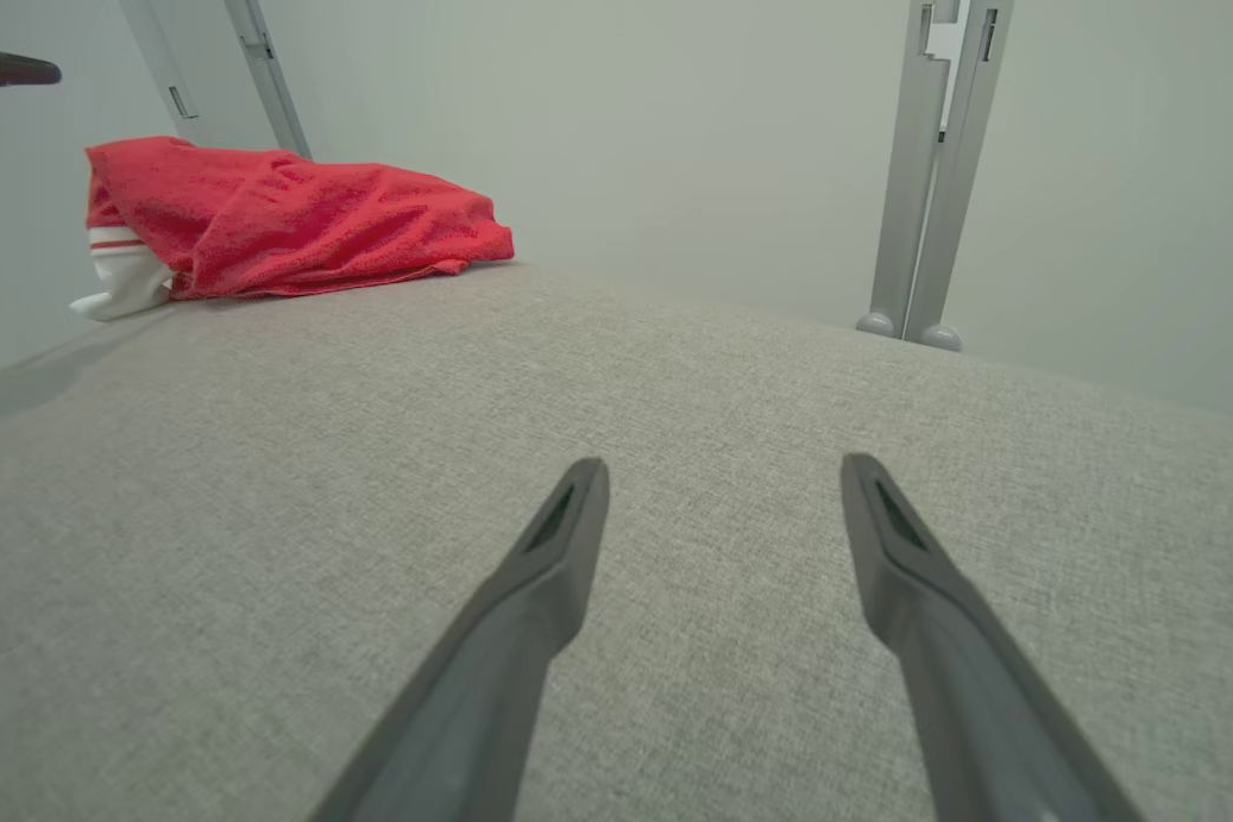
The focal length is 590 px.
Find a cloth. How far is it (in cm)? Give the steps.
Position in the image: (259, 221)
Edges: (277, 150), (295, 294)
Size in the image = √((295 - 277)² + (294 - 150)²) = 145 px
Actual size ≈ 9.1 cm
Depth = focal length × actual size / size in the image = 590 × 9.1 / 145 = 37.0 cm
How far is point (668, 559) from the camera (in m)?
0.172
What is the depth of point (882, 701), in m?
0.136
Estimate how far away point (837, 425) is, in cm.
22.8
